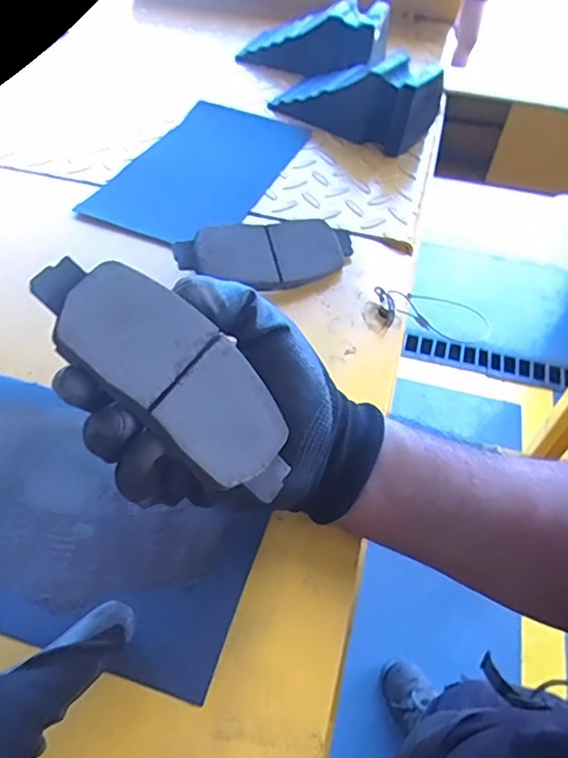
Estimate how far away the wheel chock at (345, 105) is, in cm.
57.0
